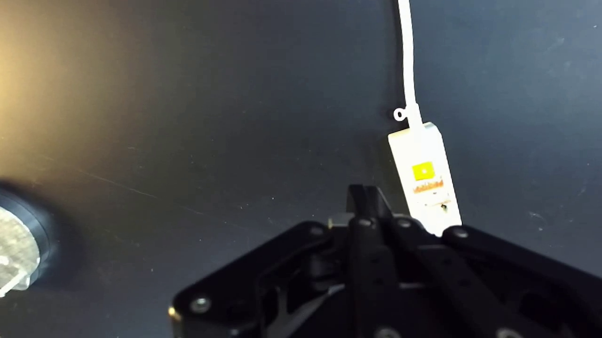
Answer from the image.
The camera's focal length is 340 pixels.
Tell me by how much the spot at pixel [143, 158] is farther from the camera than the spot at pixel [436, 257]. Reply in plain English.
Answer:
The spot at pixel [143, 158] is 33.8 centimeters farther back.
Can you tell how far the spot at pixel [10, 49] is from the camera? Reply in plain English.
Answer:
Its depth is about 39.4 centimeters.
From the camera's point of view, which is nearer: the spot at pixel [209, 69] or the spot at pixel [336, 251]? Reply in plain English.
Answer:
The spot at pixel [336, 251] is in front.
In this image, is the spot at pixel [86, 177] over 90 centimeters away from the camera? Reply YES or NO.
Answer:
NO
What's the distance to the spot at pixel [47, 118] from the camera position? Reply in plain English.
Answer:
42.7 centimeters, roughly.
